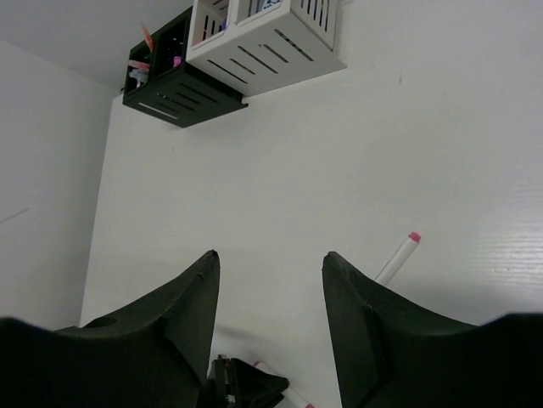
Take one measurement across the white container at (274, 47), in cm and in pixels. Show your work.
Physical size: about 20.3 cm
Edges: (187, 48), (333, 48)
Size in pixels = 333 - 187 = 146 px
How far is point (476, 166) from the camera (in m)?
0.326
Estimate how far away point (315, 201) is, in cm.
44.3
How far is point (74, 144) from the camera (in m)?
0.959
